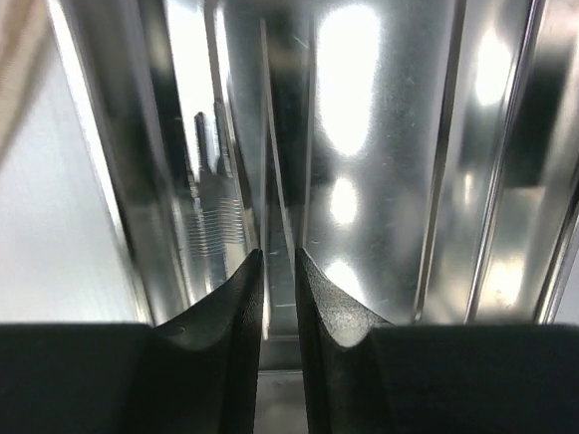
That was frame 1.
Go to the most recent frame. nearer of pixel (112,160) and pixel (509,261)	pixel (112,160)
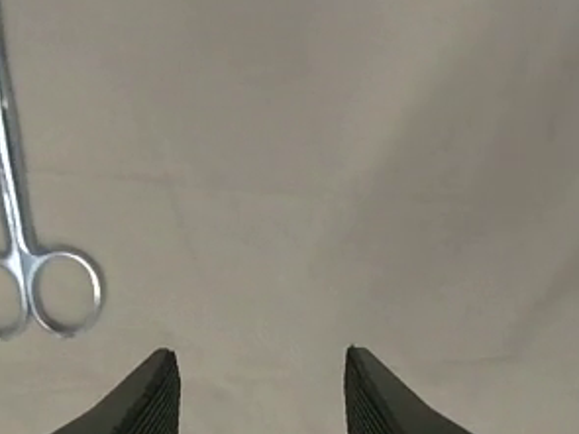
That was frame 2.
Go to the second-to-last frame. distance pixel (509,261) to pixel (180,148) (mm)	156
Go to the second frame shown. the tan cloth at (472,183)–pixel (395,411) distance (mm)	146
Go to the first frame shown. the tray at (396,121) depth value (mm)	155
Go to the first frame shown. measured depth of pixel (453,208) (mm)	174
